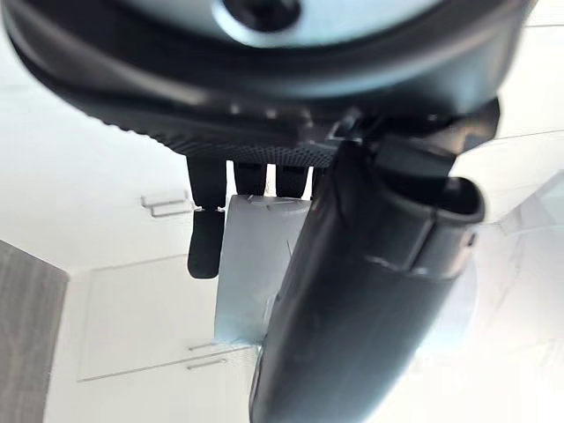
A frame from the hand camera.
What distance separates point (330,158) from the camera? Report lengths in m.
0.097 metres.
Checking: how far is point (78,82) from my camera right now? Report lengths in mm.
48 millimetres.
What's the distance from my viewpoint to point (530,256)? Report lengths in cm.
112.3 centimetres.
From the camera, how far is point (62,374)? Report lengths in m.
0.892 metres.
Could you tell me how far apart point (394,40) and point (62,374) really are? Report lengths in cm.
128.5 centimetres.
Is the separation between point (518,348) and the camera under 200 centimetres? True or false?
True.
